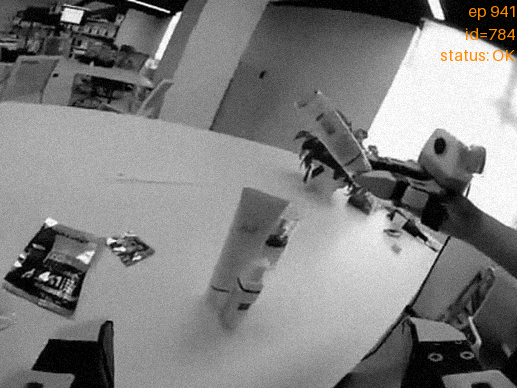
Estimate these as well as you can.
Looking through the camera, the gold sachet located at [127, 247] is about 14.9 inches away.
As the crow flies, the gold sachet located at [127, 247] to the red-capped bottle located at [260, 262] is 9.0 inches.
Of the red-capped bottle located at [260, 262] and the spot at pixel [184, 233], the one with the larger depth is the spot at pixel [184, 233].
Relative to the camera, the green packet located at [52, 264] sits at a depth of 10.5 inches.
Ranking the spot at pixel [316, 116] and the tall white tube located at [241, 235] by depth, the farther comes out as the tall white tube located at [241, 235].
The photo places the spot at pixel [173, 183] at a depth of 25.5 inches.
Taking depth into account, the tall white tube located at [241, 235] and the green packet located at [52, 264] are 10.9 inches apart.
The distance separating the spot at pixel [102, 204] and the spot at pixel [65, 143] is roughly 12.4 inches.
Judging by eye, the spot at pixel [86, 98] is 119.3 inches from the camera.
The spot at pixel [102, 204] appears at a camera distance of 17.3 inches.
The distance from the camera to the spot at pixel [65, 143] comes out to 22.4 inches.
